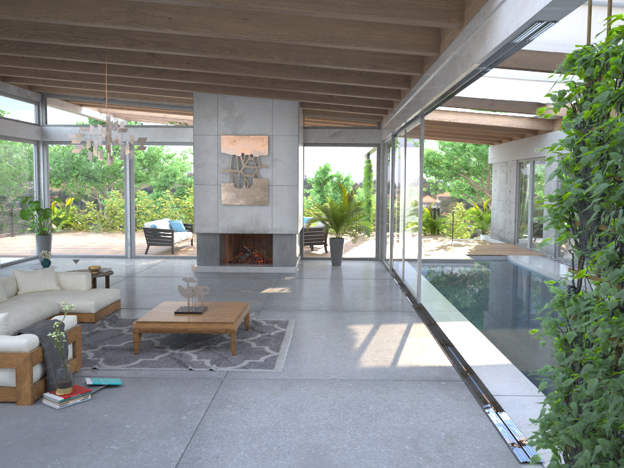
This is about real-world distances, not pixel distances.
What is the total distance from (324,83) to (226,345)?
5083 millimetres

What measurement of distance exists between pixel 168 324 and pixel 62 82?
8127mm

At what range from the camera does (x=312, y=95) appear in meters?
11.1

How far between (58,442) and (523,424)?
3.27 metres

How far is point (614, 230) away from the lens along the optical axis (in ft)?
7.95

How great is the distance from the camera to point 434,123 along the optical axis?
53.3ft

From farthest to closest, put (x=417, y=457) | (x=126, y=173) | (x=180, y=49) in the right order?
(x=126, y=173) > (x=180, y=49) > (x=417, y=457)

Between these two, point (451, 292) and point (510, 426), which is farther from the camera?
point (451, 292)

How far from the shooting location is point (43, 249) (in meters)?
13.1

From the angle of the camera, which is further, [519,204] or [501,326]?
[519,204]

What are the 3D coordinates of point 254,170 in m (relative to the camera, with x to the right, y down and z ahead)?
(-1.11, -1.24, 11.86)

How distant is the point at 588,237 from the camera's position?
2677 millimetres

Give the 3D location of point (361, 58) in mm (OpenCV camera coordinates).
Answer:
(621, -2192, 7607)

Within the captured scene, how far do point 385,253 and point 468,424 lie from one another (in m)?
8.82

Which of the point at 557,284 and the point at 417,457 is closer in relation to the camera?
the point at 417,457

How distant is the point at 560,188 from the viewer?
283 cm

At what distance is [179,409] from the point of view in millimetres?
4765

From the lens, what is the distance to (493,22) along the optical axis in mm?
4374

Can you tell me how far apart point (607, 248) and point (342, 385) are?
11.2 feet

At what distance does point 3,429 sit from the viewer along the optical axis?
436cm

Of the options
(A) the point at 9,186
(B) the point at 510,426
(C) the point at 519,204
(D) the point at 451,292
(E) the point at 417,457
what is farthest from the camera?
(C) the point at 519,204

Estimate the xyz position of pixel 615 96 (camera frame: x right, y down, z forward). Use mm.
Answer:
(1177, -535, 2343)

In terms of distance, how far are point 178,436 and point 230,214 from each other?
7.96 meters
